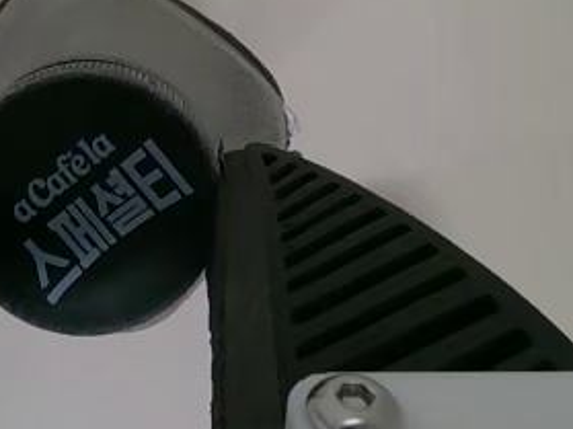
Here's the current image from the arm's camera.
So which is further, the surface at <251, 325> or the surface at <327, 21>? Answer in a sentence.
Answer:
Of the surface at <251, 325> and the surface at <327, 21>, the one farther from the camera is the surface at <327, 21>.
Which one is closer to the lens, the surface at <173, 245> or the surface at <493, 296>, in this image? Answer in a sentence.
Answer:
Comparing how far the surface at <173, 245> and the surface at <493, 296> are from the camera, the nearer is the surface at <493, 296>.
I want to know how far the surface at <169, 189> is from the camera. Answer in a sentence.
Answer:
The range from the camera to the surface at <169, 189> is 112 mm.
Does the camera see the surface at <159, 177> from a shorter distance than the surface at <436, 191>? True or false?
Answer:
True
